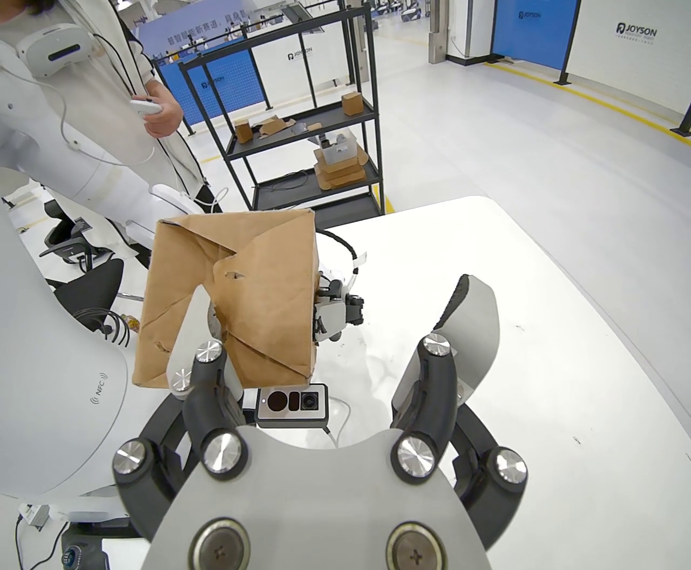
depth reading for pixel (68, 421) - 28.0 cm
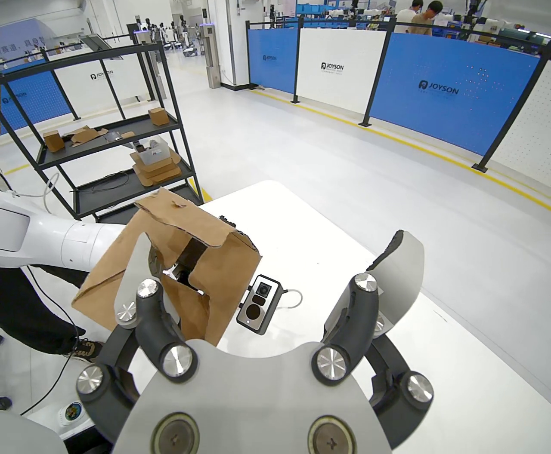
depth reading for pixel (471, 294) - 110.3 cm
